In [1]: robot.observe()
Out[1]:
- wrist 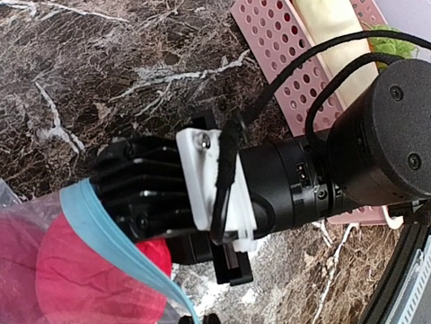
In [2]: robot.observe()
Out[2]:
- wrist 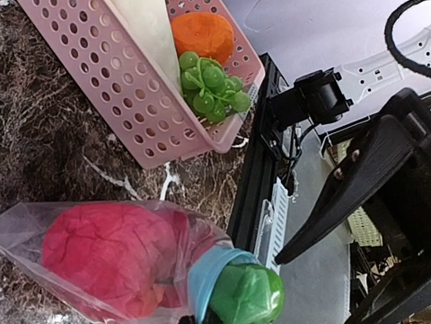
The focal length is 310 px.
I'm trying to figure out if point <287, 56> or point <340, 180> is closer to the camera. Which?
point <340, 180>
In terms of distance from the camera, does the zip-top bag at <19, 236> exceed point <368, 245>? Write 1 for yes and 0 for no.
0
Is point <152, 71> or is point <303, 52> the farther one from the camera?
point <303, 52>
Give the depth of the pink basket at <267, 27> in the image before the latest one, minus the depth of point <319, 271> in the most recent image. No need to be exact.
-249 mm
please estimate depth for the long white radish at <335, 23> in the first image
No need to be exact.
~243 mm
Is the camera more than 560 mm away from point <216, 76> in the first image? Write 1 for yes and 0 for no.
0
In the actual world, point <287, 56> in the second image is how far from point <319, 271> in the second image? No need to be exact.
~493 mm
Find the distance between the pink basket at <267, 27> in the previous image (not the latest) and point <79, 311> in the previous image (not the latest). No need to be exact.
~289 mm
